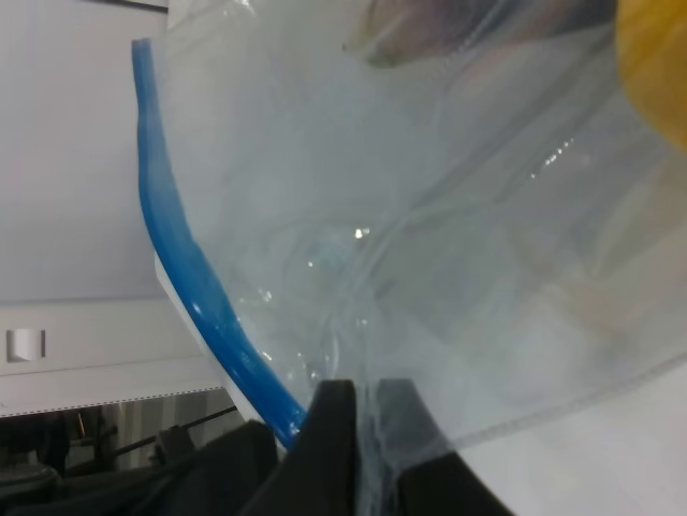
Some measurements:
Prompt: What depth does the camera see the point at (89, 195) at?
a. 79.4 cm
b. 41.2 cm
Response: a. 79.4 cm

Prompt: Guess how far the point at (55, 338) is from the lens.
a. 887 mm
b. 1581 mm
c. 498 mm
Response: a. 887 mm

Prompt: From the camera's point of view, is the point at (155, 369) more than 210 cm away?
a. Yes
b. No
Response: b. No

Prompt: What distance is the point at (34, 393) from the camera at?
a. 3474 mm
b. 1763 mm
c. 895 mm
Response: c. 895 mm

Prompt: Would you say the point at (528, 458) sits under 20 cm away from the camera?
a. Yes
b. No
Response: b. No

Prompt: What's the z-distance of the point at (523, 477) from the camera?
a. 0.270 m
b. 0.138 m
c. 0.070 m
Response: a. 0.270 m

